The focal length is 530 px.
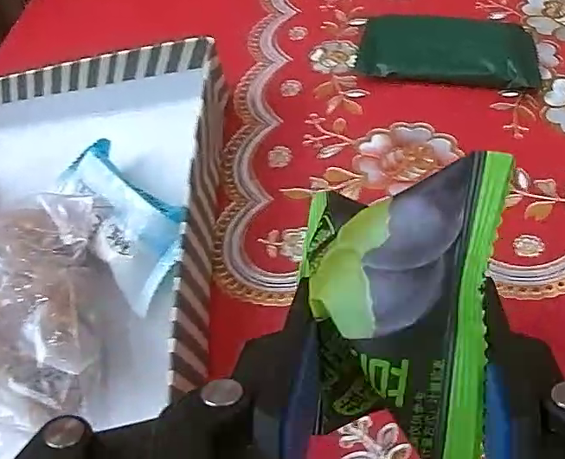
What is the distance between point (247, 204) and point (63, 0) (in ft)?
0.876

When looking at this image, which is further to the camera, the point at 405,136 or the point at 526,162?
the point at 405,136

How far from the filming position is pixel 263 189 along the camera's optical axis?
0.788ft

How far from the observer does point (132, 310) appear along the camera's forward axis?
21.1 centimetres

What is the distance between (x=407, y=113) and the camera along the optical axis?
247 mm

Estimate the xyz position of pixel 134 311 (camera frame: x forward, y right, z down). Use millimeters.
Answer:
(214, -62, 34)

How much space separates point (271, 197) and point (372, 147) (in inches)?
2.05

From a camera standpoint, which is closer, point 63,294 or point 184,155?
point 63,294

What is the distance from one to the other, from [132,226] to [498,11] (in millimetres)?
234

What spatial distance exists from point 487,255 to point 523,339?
0.018m

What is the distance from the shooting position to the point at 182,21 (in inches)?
12.66

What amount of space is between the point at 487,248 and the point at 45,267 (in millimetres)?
164

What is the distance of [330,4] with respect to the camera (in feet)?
0.990

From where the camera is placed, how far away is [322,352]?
0.352 ft

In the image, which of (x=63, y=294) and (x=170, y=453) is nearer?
(x=170, y=453)

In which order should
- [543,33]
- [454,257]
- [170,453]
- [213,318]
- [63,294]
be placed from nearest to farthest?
[170,453] → [454,257] → [63,294] → [213,318] → [543,33]

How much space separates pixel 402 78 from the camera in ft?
0.833

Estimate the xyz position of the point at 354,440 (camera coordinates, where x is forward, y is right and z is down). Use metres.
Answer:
(0.177, 0.022, 0.075)

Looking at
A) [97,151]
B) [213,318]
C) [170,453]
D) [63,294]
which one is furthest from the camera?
[97,151]

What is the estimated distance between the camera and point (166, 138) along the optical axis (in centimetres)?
26.0

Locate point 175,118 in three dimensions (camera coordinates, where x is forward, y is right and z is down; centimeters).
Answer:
(26.6, -5.6, -5.5)

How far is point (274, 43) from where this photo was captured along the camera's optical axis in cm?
29.1

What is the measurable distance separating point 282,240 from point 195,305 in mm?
50
